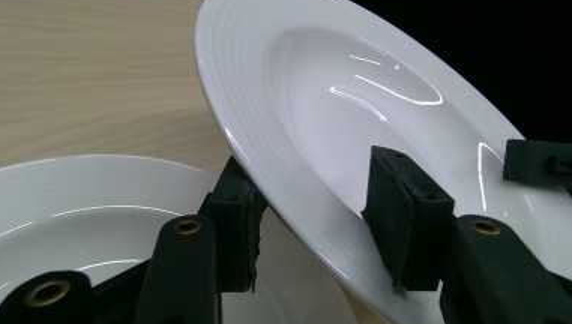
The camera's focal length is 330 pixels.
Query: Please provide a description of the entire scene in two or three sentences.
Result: A black gripper is holding a glossy white plate by its rim, tilted above a light wood-grain surface. Another white plate lies on the surface at the lower left. The upper right corner of the background is black.
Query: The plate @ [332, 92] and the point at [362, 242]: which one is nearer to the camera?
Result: the point at [362, 242]
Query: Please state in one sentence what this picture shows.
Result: The picture shows a black gripper grasping a white plate by its edge, with a second white plate resting on a light wooden-looking surface.
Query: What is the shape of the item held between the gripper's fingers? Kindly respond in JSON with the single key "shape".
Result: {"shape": "round"}
